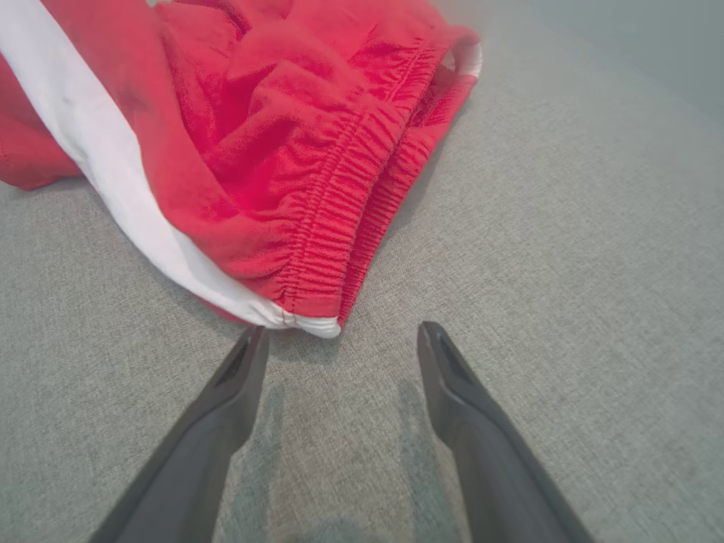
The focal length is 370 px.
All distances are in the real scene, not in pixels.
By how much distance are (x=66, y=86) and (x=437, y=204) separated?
0.544 ft

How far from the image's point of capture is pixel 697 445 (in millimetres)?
130

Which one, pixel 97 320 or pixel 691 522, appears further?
pixel 97 320

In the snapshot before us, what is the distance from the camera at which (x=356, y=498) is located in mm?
116

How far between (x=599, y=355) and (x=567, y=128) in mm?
143

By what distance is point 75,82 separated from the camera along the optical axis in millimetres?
137

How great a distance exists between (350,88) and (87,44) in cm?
10.4

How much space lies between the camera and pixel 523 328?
148 millimetres

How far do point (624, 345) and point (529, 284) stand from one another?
1.60 inches

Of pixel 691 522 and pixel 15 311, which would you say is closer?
pixel 691 522

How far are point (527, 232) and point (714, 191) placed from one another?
0.393 ft

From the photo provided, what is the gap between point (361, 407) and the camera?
130 mm

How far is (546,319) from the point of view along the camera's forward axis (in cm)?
15.1

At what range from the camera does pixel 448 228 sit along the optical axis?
0.17 metres

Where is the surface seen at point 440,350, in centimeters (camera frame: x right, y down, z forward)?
(1.9, 1.9, 9.2)

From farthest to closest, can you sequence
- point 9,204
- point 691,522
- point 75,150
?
point 9,204, point 75,150, point 691,522

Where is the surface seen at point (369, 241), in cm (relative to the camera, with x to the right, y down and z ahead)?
(0.3, -1.2, 15.5)

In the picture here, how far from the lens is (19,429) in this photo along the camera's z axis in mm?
134

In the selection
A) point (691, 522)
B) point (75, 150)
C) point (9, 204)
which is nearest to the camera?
point (691, 522)

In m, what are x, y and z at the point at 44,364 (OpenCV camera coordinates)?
(-0.133, 0.039, 0.145)

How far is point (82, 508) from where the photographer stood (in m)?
0.12

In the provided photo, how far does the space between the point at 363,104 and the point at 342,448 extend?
4.60 inches
